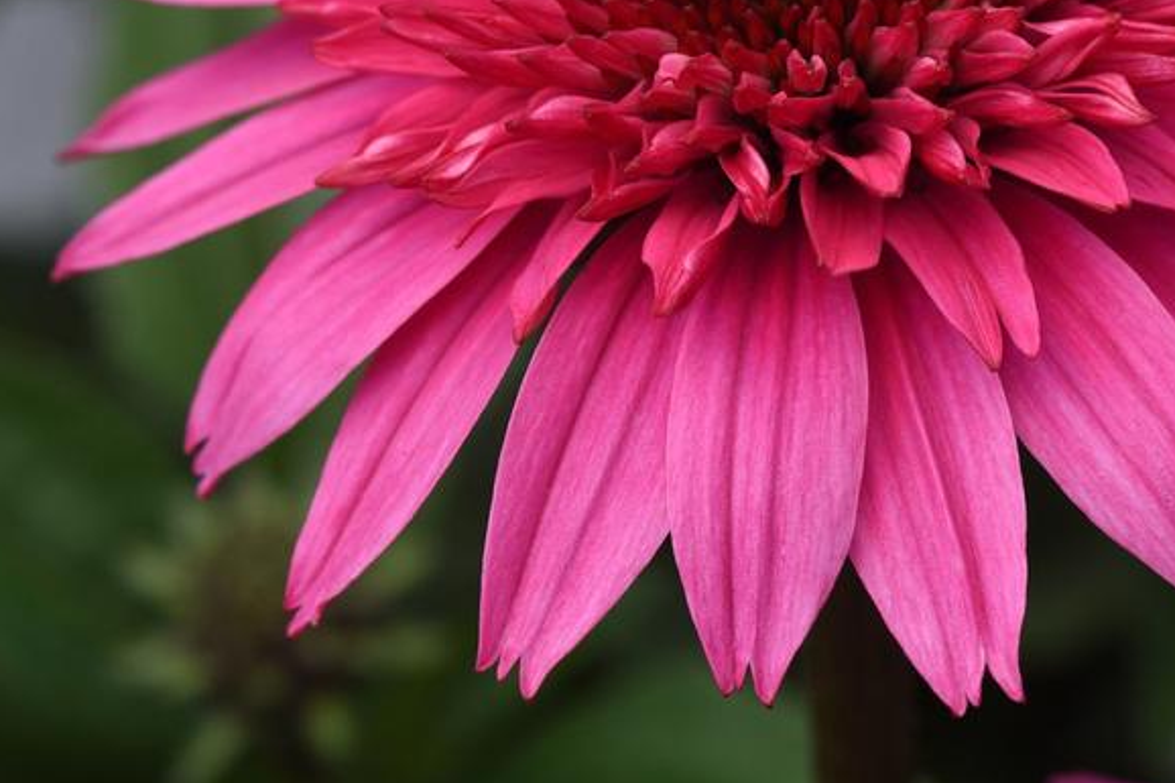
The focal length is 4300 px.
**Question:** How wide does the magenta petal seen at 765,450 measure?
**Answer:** 1.2 centimetres

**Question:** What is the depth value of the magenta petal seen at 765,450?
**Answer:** 26.1 centimetres

